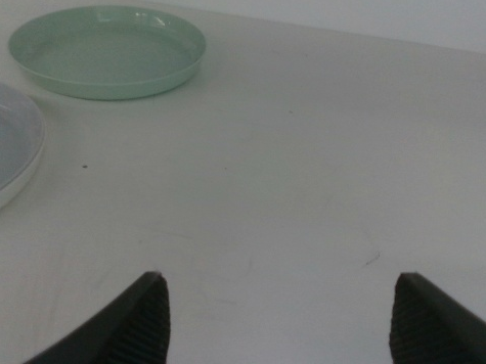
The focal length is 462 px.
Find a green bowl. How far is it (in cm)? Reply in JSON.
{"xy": [107, 49], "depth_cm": 47.9}
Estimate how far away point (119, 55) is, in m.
0.472
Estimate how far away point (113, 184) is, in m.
0.324
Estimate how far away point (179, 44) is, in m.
0.503
